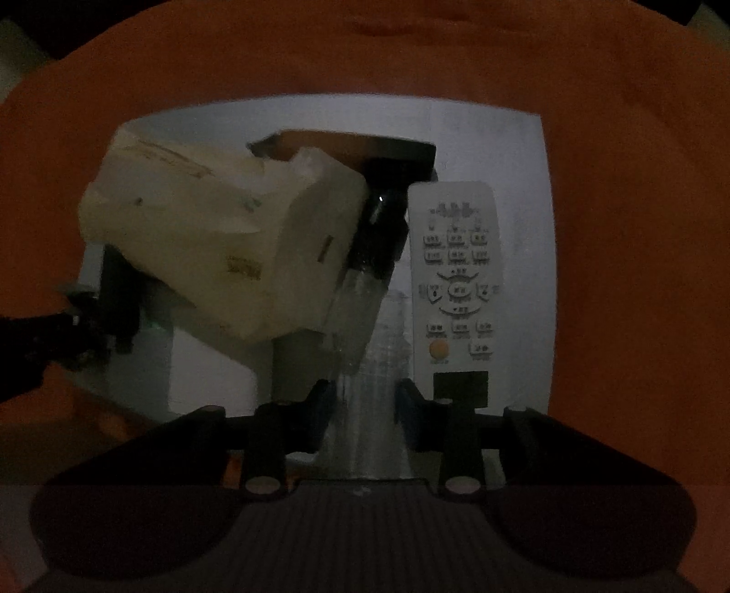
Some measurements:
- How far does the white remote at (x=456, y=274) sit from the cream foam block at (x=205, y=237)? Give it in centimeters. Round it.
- ~12 cm
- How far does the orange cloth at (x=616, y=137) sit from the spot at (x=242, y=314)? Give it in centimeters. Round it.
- ~32 cm
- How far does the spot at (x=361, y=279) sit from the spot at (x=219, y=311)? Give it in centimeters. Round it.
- ~8 cm
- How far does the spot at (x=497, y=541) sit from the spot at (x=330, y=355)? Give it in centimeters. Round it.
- ~15 cm
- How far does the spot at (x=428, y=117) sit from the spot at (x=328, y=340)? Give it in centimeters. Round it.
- ~16 cm
